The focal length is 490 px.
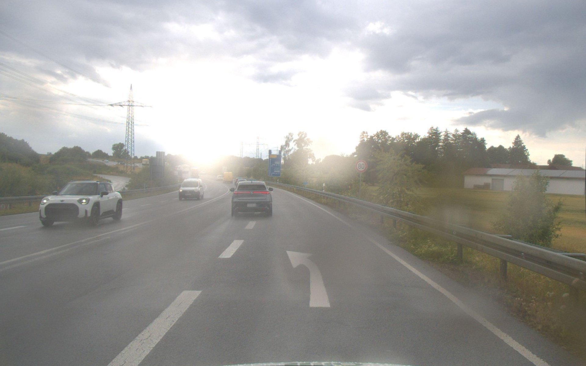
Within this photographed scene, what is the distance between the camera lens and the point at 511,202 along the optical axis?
77.6 feet

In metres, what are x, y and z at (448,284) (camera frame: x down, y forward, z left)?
(1.47, 7.26, -2.22)

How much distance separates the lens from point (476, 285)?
7319 millimetres

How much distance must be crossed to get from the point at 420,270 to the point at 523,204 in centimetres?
1691

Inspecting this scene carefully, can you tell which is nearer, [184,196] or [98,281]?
[98,281]

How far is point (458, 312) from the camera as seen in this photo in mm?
5789

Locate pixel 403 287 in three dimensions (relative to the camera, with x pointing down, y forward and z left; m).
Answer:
(1.47, 7.10, -1.53)

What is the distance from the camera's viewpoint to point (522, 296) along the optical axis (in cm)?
683

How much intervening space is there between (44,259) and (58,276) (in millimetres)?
2297

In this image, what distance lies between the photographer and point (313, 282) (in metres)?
7.30

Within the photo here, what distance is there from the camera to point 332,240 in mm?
12765

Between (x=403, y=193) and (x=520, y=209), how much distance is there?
20320mm

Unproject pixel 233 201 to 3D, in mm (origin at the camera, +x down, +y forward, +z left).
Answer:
(808, 19939, 2621)

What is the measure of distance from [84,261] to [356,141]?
17.0m

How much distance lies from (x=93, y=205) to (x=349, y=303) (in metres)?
13.8

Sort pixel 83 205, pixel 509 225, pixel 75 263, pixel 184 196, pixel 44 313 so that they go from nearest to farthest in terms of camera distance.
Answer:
pixel 44 313, pixel 75 263, pixel 83 205, pixel 509 225, pixel 184 196

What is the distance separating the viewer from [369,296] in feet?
21.3

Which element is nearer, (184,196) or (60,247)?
(60,247)

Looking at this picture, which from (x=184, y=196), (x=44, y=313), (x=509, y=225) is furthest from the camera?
(x=184, y=196)

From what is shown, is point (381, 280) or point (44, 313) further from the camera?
point (381, 280)

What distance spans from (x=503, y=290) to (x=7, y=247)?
10.6 meters

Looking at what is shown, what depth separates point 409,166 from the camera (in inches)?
1789

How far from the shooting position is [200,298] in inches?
255
